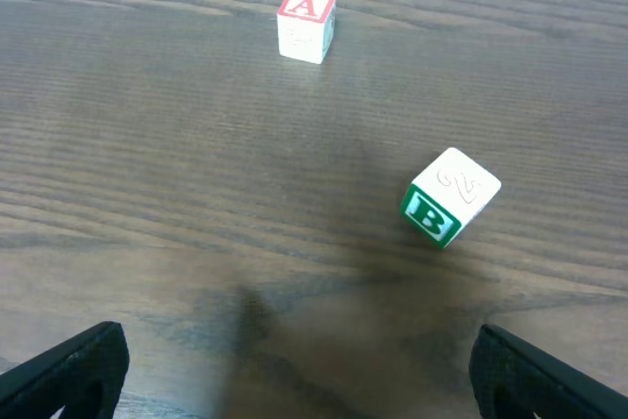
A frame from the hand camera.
wrist-cam vertical offset from the tool axis to the block at (451, 191) = up 0.4 centimetres
the block at (451, 191) side relative to gripper (left/right) = right
the block at (451, 191) distance along gripper axis = 8.7 centimetres
